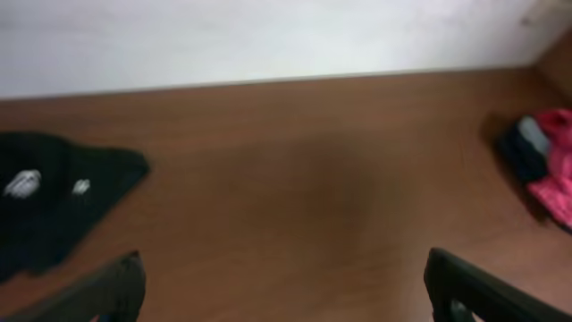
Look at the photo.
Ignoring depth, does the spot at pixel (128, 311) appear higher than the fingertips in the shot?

no

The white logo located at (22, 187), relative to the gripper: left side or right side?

left

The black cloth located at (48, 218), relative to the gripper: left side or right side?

left

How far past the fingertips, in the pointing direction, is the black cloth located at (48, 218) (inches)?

about 8.2 inches

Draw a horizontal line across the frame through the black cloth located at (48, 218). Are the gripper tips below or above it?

below

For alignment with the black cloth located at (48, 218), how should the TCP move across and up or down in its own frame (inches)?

11.3 inches left and 5.6 inches down

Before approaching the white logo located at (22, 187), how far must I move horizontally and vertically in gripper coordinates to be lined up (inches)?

12.6 inches left and 4.3 inches down

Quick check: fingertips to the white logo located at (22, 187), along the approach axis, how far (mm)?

about 228 millimetres

